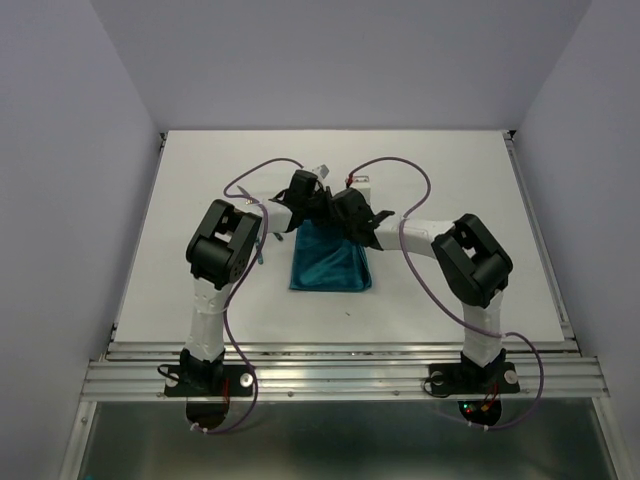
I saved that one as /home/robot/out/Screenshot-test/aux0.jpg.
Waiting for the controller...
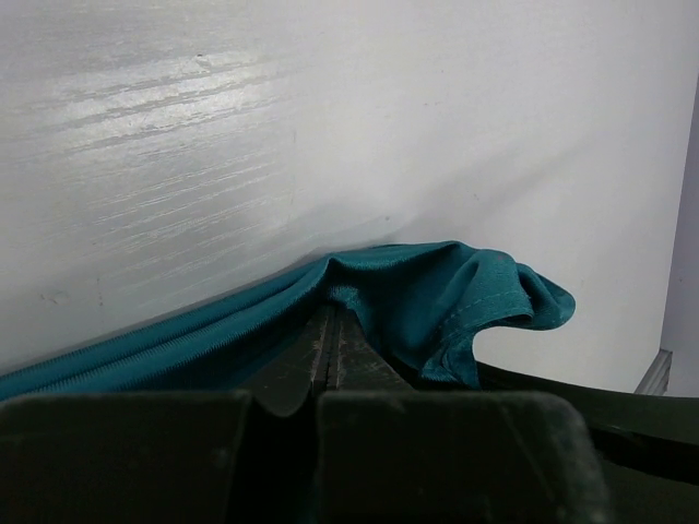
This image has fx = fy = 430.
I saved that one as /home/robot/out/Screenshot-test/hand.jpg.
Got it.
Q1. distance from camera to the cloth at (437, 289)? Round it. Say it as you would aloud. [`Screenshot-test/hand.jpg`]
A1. six inches

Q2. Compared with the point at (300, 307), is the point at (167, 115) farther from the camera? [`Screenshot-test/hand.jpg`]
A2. no

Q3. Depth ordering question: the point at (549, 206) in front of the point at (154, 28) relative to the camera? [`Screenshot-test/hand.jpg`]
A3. no

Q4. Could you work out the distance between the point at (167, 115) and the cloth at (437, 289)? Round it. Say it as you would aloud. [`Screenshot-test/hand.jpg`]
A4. four inches

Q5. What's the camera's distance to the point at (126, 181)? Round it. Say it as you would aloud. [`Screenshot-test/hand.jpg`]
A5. four inches

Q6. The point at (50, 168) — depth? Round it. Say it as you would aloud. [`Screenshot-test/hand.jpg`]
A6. four inches

